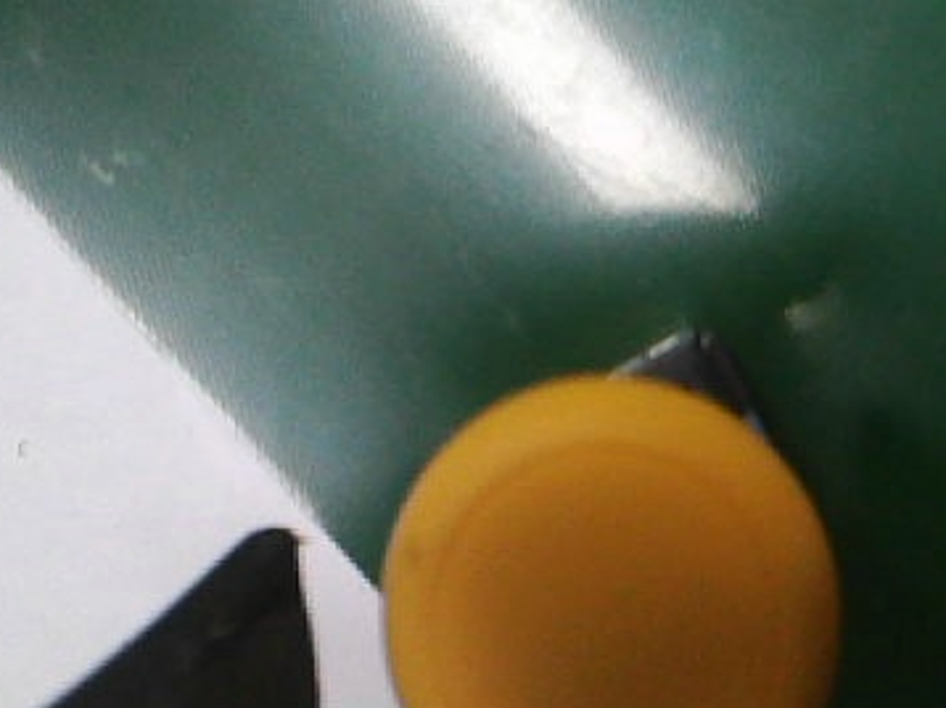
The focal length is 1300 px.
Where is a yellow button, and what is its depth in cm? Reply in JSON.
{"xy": [611, 574], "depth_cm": 10.8}
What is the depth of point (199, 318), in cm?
18.5
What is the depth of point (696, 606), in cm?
10.8
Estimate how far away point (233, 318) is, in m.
0.185
